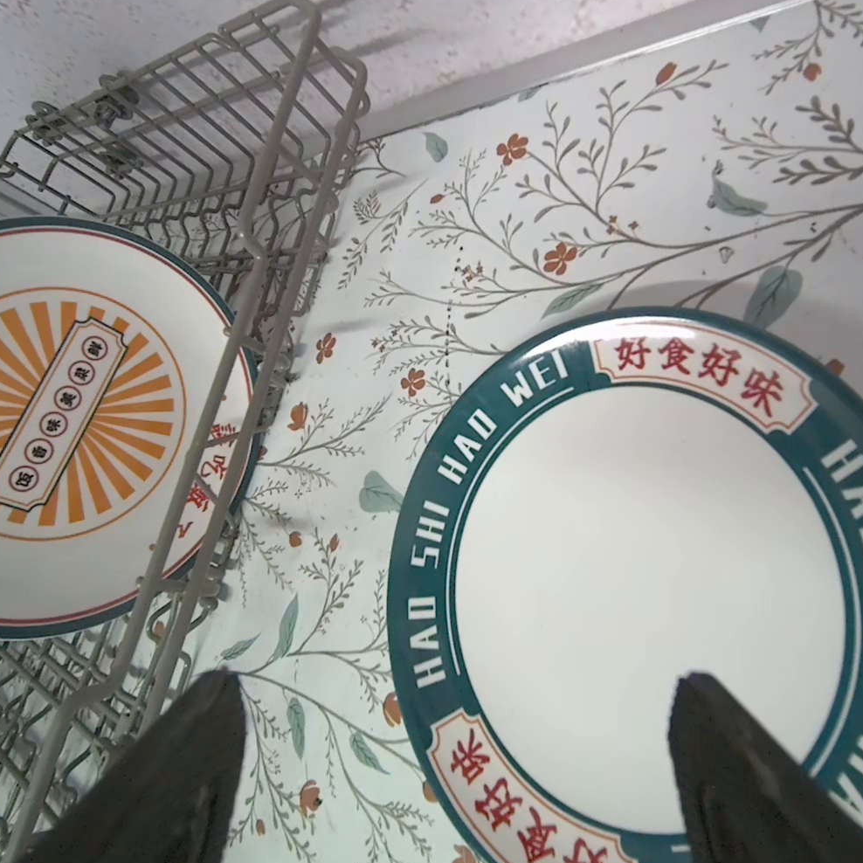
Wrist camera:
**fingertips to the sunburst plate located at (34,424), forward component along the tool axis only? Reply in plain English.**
The sunburst plate located at (34,424) lies ahead of the gripper tips, along the gripper axis, by 0.175 m.

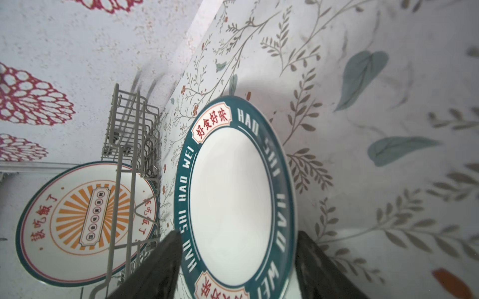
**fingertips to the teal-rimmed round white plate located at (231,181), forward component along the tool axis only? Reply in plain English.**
The teal-rimmed round white plate located at (231,181) lies ahead of the gripper tips, along the gripper axis, by 0.065 m.

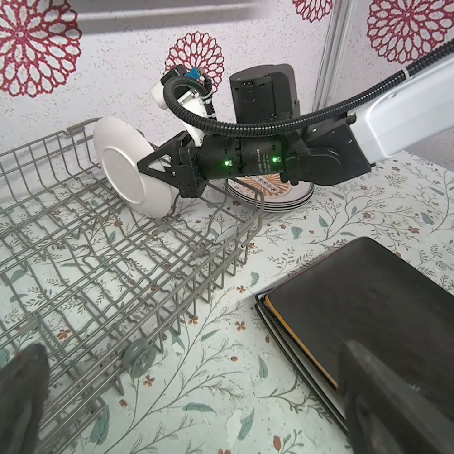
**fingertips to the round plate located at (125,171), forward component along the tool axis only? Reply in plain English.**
The round plate located at (125,171) lies ahead of the gripper tips, along the gripper axis, by 0.370 m.

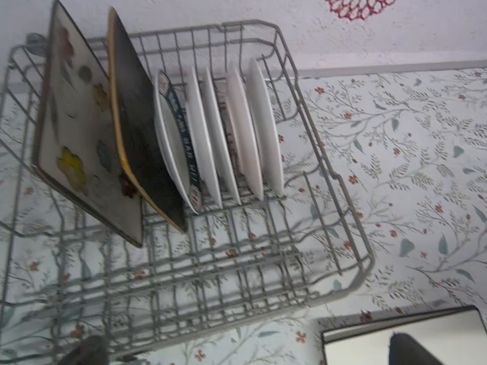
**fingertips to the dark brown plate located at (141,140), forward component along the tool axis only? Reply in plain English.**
The dark brown plate located at (141,140) lies ahead of the gripper tips, along the gripper axis, by 0.244 m.

